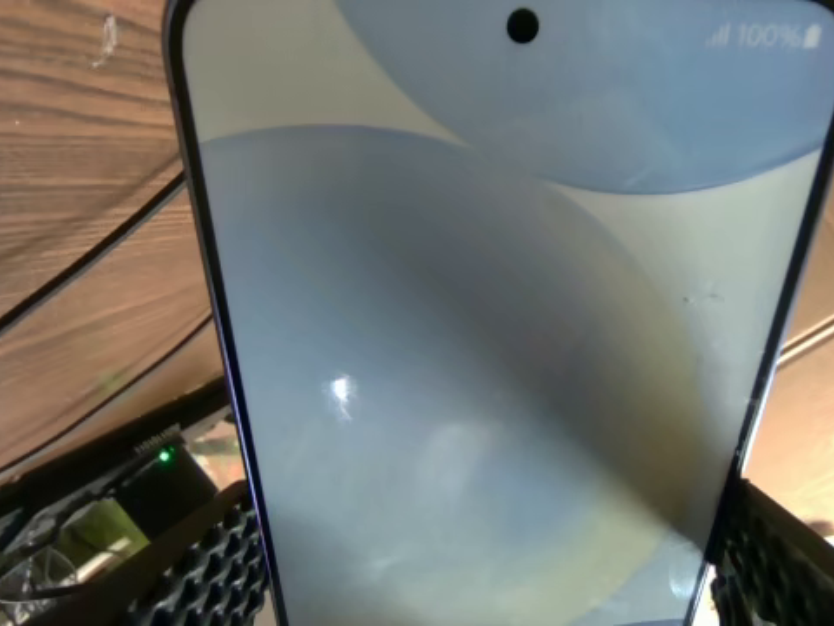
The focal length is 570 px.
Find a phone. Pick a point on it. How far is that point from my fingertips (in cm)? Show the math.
Where the fingertips would meet: at (470, 514), depth ≈ 9.5 cm
Phone: at (511, 181), depth ≈ 6.7 cm
Ahead = object depth − fingertip depth = 6.7 − 9.5 = -2.8 cm
Right of the fingertips ≈ 0.5 cm
Down from the fingertips ≈ -4.9 cm
Distance = √(ahead² + right² + down²) = √((-2.8)² + 0.5² + (-4.9)²) = 5.7 cm
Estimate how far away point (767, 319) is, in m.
0.074
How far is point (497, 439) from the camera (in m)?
0.083
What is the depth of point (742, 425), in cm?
8.1
